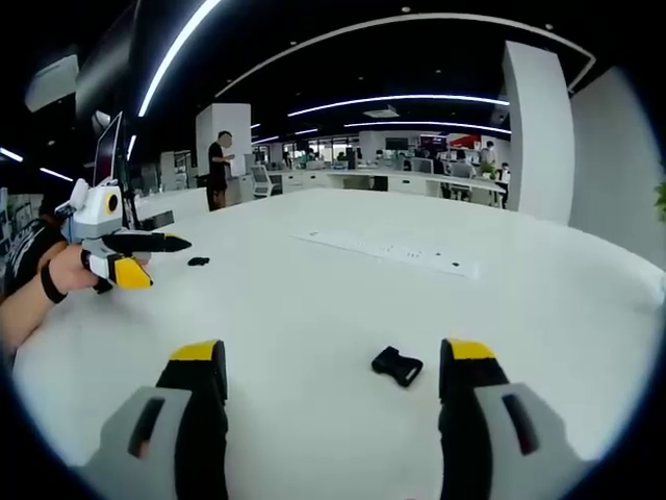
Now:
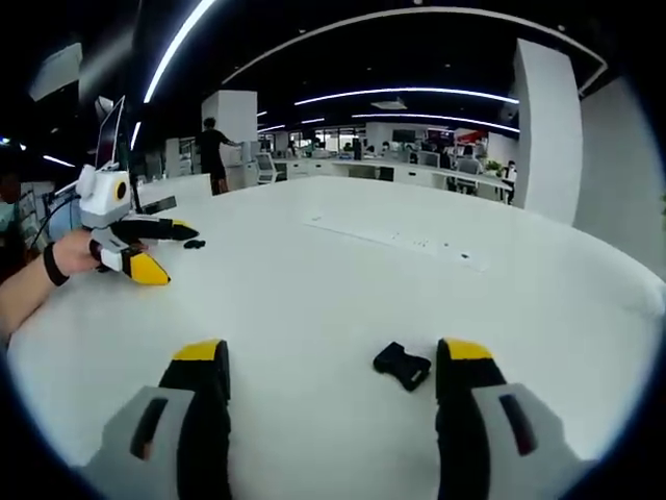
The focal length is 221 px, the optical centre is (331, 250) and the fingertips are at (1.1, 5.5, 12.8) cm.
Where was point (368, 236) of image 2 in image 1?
[364, 249]
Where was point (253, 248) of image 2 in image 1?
[254, 264]
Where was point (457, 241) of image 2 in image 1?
[449, 249]
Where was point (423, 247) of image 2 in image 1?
[416, 258]
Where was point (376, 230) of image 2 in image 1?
[371, 243]
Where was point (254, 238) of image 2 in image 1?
[254, 254]
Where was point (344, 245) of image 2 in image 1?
[339, 257]
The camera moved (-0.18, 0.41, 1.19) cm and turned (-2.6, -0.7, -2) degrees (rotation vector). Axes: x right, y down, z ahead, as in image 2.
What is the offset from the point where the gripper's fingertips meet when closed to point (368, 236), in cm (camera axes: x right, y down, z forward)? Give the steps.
Match in image 1: (364, 249)
Lens distortion: small
With the camera's turn undone = (364, 249) rotated by (2.6, 0.7, 2) degrees = (367, 240)
Disparity in y = 240 - 236 = 4 px, too small to triangulate
Depth ≈ 29.2 cm
Right of the camera = (x - centre x) * depth / focal length = (368 - 331) * 29.2 / 221 = 4.9 cm
Down from the camera = (y - centre y) * depth / focal length = (236 - 250) * 29.2 / 221 = -1.8 cm
Offset = (right, down, depth) - fingertips = (4.9, -1.8, 29.2) - (1.1, 5.5, 12.8) = (3.8, -7.3, 16.4) cm
Would closing now pinch that exact spot? no
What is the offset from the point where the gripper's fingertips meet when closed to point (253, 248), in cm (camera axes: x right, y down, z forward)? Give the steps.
Match in image 1: (254, 264)
Lens distortion: small
With the camera's turn undone = (254, 264) rotated by (2.6, 0.7, 2) degrees = (257, 251)
Disparity in x = 257 - 253 = 4 px, too small to triangulate
Depth ≈ 26.4 cm
Right of the camera ≈ -9.8 cm
Down from the camera ≈ -0.2 cm
Offset = (right, down, depth) - fingertips = (-9.8, -0.2, 26.4) - (1.1, 5.5, 12.8) = (-10.9, -5.7, 13.6) cm
Would closing now pinch that exact spot? no
